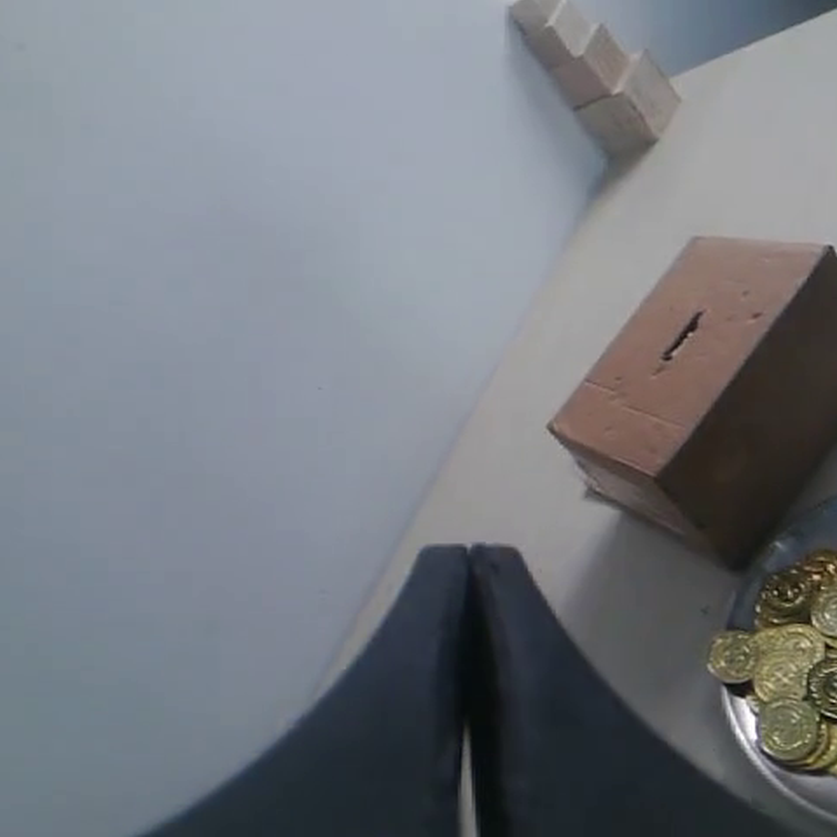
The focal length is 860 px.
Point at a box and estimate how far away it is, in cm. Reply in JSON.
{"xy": [748, 357], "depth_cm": 53.2}
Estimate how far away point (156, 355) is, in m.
0.71
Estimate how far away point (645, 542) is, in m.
0.64
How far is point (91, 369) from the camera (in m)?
0.68
